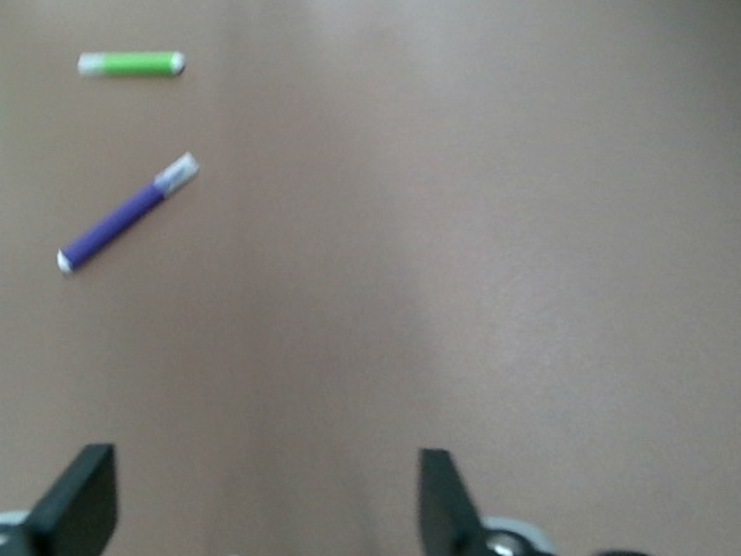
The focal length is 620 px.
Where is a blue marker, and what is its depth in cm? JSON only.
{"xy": [184, 169], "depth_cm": 49.7}
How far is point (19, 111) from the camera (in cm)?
64.6
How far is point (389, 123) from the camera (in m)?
0.46
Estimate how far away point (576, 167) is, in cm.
38.8
